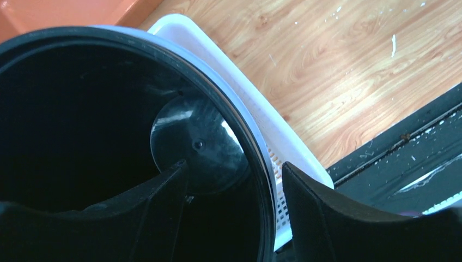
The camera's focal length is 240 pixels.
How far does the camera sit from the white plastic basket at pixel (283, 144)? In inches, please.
I'd say 13.6 inches.

